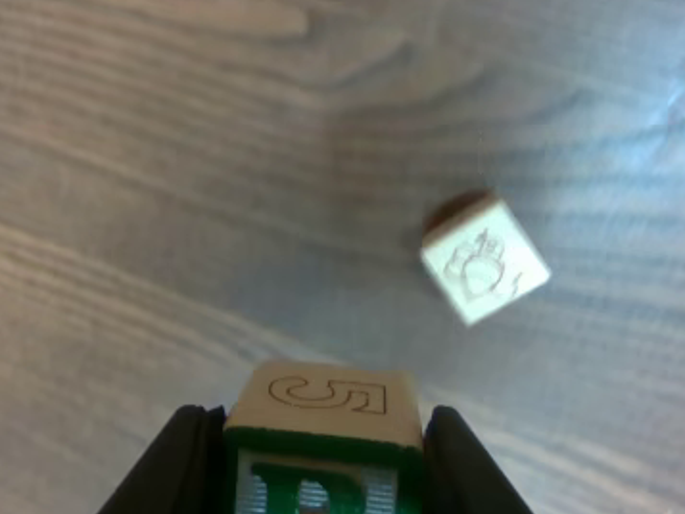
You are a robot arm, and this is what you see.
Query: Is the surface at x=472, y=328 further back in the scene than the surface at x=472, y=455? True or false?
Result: true
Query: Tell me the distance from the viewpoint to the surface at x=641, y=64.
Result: approx. 8.2 in
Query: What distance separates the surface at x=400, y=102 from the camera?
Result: approx. 8.9 in
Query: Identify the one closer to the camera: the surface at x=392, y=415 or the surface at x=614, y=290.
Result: the surface at x=392, y=415
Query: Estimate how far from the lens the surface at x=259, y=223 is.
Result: approx. 9.6 in
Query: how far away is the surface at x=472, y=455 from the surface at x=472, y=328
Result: approx. 6.4 in
